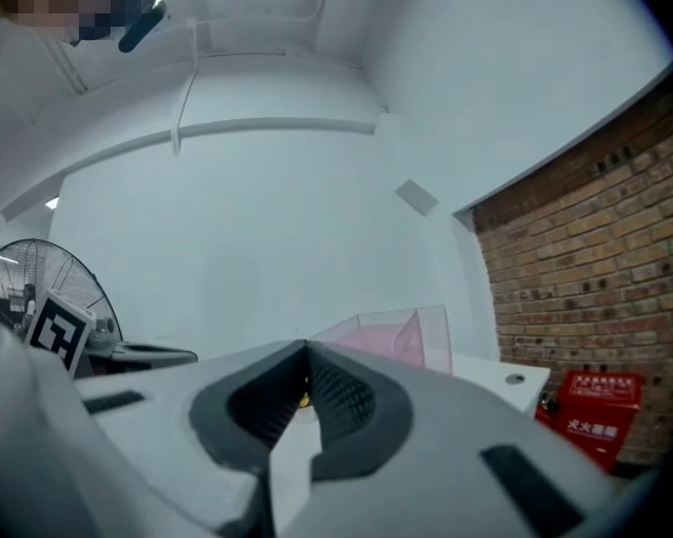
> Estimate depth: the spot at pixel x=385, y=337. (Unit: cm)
62.7 cm
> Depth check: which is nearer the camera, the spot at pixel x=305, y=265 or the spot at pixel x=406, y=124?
the spot at pixel x=305, y=265
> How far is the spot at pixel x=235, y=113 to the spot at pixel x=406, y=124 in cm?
102.8 cm
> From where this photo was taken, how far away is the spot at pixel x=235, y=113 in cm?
71.2 cm
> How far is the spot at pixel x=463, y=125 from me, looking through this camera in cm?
63.9 cm
